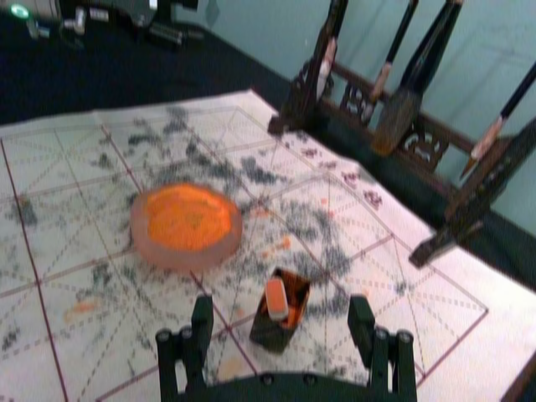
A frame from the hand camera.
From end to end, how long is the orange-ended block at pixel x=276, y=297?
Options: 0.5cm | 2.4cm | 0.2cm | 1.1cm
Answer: 2.4cm
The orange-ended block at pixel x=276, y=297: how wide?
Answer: 1.2cm
